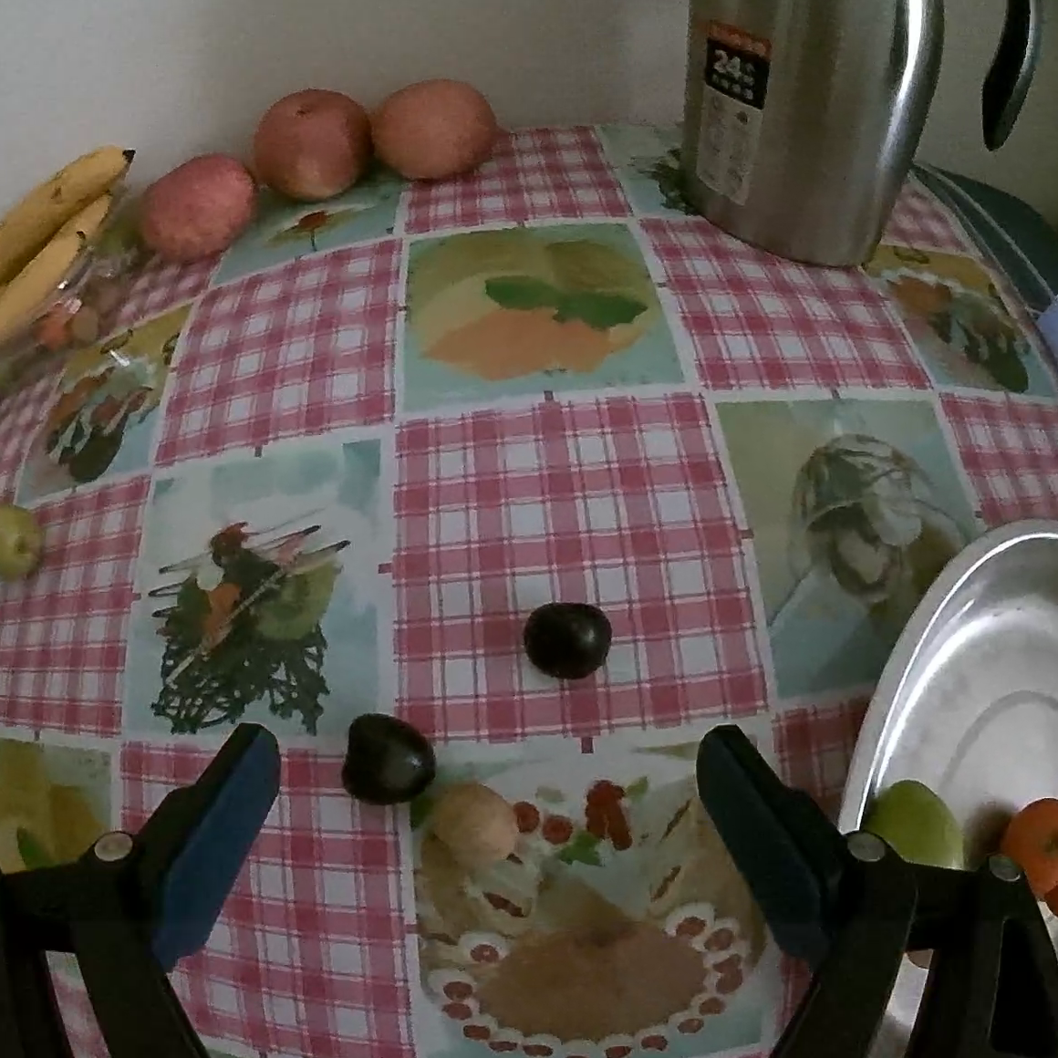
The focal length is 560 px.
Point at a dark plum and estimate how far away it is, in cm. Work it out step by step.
Position in the image: (388, 759)
Edges: (346, 754), (436, 768)
Size in the image = √((436 - 346)² + (768 - 754)²) = 91 px
Real size ≈ 2.7 cm
Distance = focal length × real size / size in the image = 560 × 2.7 / 91 = 16.6 cm
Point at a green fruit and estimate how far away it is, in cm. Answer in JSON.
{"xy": [917, 824], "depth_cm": 11.6}
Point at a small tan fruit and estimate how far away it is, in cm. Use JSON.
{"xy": [474, 822], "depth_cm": 14.6}
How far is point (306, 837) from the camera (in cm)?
16.9
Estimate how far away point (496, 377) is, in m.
0.214
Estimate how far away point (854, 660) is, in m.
0.161
